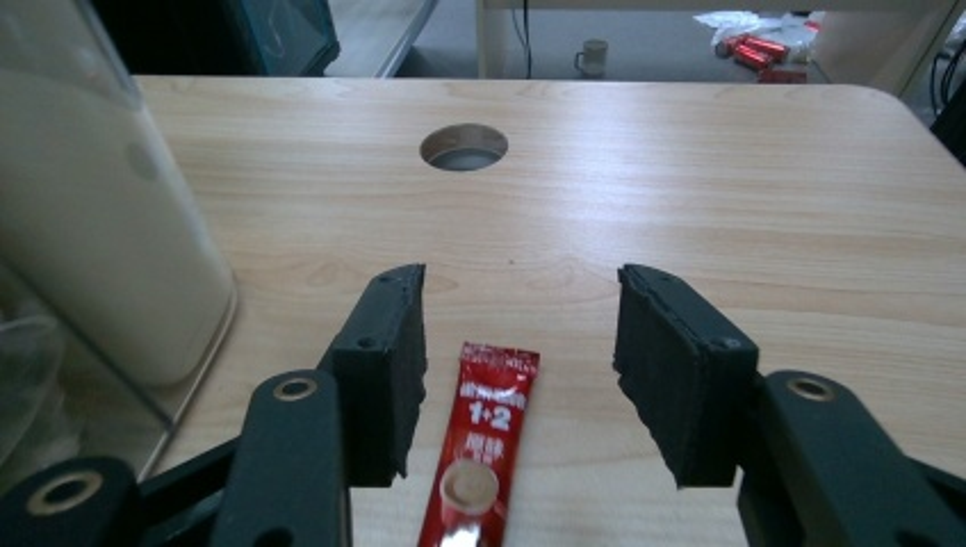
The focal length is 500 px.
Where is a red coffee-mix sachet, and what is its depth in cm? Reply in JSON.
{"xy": [468, 509], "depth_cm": 13.8}
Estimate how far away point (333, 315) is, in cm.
19.7
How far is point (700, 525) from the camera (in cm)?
13.7
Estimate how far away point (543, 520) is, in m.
0.14
